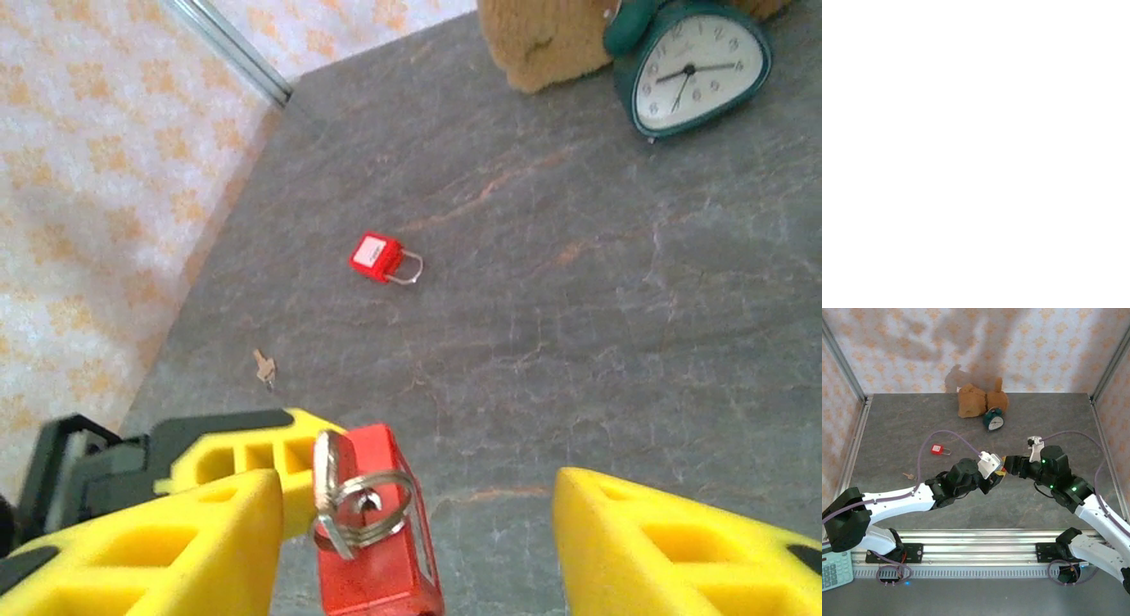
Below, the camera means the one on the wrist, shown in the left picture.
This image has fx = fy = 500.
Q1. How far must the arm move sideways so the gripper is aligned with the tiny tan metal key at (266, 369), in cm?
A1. Approximately 15.3 cm left.

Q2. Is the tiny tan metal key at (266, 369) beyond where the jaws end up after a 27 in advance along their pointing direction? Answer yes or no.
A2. no

